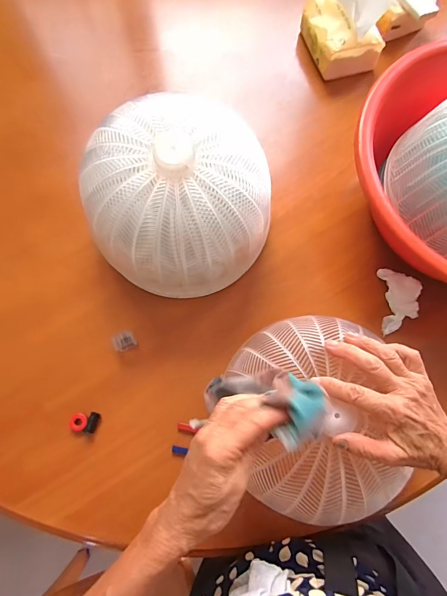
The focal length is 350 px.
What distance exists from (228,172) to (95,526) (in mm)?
441

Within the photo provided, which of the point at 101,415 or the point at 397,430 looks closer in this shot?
the point at 397,430

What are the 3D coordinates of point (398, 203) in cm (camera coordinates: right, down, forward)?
(23.2, -12.4, 45.0)

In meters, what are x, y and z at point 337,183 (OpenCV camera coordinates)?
(0.175, -0.173, 0.526)

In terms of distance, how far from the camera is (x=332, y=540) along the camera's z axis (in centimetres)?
36.7

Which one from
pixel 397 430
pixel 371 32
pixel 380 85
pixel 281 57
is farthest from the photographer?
pixel 281 57

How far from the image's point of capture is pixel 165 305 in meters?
0.488

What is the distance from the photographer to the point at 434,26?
2.027 ft

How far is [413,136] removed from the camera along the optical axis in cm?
45.2

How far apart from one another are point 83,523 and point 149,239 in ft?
1.138

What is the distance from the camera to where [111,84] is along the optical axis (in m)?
1.312

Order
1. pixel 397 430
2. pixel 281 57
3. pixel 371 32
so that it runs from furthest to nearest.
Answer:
pixel 281 57 > pixel 371 32 > pixel 397 430

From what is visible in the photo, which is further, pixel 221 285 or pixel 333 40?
pixel 333 40

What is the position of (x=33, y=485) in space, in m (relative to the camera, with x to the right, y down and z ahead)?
(-0.234, 0.232, 0.430)

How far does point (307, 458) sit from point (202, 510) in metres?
0.124

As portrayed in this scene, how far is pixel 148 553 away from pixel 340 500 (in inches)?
7.31

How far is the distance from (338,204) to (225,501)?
426mm

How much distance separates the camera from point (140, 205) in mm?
379

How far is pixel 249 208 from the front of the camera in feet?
1.320

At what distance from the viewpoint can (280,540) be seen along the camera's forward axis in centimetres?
38.0

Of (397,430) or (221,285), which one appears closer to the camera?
(397,430)

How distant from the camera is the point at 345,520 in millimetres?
341

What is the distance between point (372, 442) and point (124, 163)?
14.99 inches
